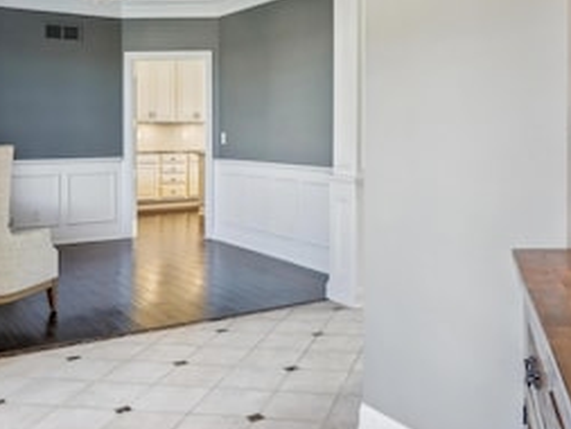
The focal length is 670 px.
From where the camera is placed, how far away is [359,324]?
15.0ft

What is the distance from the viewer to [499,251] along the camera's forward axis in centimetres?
213

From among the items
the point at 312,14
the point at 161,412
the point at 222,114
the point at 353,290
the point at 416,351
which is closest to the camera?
the point at 416,351

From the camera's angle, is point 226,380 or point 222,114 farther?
point 222,114

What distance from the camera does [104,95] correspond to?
26.2 feet

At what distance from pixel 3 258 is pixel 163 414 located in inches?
69.0

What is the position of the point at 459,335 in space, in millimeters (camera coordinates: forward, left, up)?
(2341, -620, -417)

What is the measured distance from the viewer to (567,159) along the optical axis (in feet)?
6.10

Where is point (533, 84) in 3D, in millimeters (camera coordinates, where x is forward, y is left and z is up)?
(1941, -769, 400)

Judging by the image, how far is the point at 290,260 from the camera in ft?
21.7

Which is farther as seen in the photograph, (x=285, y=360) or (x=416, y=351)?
(x=285, y=360)

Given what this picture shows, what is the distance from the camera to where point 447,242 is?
92.9 inches

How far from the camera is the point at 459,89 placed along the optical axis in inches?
88.2

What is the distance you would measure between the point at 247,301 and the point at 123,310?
2.83ft

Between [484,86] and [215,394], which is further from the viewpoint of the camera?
[215,394]

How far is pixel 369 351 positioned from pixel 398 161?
2.70 ft

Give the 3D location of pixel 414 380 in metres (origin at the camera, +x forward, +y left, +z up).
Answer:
(2.59, -0.51, -0.62)

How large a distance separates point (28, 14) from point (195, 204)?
397 centimetres

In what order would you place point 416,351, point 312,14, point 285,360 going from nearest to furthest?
point 416,351, point 285,360, point 312,14

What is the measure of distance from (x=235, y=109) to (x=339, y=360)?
13.5 feet

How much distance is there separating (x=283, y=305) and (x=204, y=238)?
297cm

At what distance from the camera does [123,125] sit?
8083 millimetres

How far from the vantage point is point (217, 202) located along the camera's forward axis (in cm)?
768
